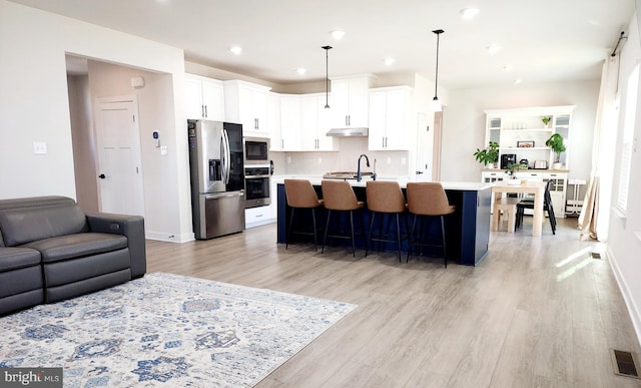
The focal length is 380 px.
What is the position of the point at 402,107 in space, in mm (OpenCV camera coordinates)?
(1432, -1511, 6750)

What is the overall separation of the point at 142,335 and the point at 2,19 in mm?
3323

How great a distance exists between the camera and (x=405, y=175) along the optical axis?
23.5ft

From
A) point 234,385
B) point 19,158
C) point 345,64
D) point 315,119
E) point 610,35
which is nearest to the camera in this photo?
point 234,385

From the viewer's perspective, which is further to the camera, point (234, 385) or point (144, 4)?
point (144, 4)

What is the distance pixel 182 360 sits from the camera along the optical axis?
7.58ft

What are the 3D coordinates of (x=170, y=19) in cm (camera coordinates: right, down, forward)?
(-165, -192, 423)

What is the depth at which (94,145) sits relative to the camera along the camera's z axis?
721cm

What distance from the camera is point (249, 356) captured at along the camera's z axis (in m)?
2.36

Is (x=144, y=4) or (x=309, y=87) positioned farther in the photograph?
(x=309, y=87)

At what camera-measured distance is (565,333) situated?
2674 mm

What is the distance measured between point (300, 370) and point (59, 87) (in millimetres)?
3887

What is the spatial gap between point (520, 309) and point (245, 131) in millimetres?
4983

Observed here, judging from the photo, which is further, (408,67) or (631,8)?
(408,67)

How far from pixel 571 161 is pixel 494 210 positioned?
2.88 meters

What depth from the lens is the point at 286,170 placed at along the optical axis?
8398mm

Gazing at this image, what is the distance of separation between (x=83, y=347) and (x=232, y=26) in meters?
3.59

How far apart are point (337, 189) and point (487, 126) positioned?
532cm

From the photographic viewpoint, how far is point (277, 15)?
13.5 feet

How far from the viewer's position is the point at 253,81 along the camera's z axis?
757 cm

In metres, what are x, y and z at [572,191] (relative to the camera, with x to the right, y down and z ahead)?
(5.17, -0.04, 7.90)

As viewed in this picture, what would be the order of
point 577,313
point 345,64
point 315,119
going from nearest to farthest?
point 577,313 < point 345,64 < point 315,119

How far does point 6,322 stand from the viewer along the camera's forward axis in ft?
9.36
